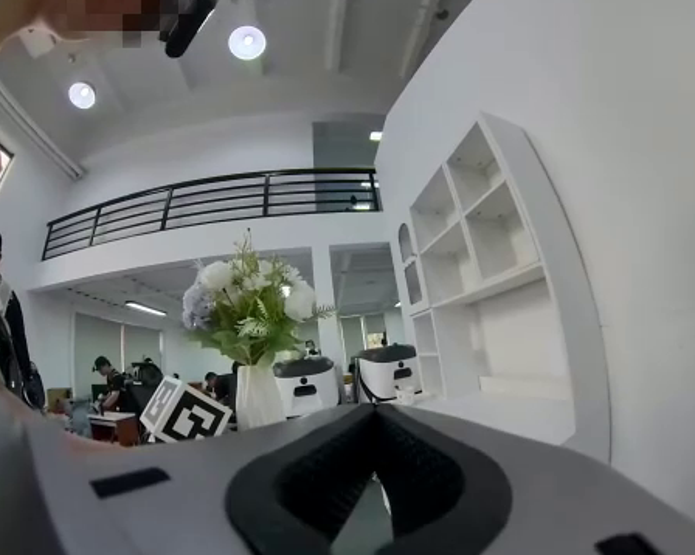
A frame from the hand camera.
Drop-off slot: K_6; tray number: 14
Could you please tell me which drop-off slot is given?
Slot K_6
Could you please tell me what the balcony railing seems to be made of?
It seems to be made of dark painted metal.
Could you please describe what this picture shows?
It shows a bright white indoor space seen past a gripper, with a vase of flowers, a black-and-white patterned cube, empty white shelves, a balcony with a dark railing, and people working in the background.
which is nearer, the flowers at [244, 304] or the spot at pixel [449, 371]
flowers at [244, 304]
